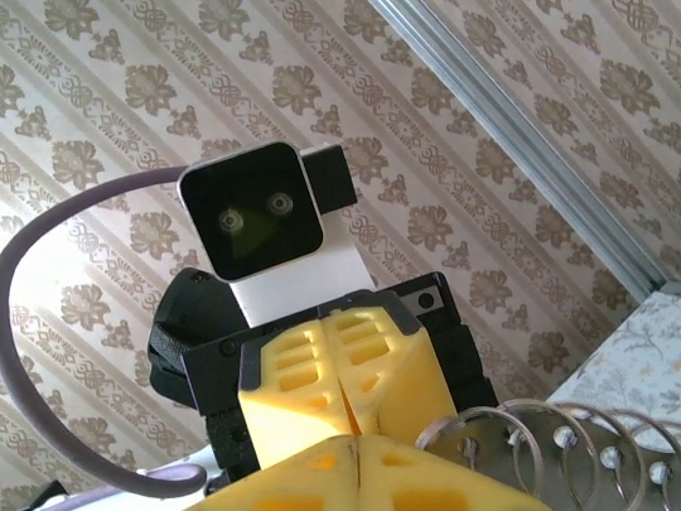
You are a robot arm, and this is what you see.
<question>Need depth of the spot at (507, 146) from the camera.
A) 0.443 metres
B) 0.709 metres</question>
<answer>B</answer>
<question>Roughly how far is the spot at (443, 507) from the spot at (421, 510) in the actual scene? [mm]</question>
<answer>3 millimetres</answer>
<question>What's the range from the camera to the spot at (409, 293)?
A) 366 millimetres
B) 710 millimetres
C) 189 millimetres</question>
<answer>C</answer>
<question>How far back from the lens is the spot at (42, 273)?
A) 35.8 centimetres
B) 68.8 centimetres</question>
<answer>B</answer>
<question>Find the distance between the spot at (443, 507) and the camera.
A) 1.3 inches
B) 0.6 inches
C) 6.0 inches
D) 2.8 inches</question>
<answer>D</answer>
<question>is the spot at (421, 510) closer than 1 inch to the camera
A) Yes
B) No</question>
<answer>B</answer>
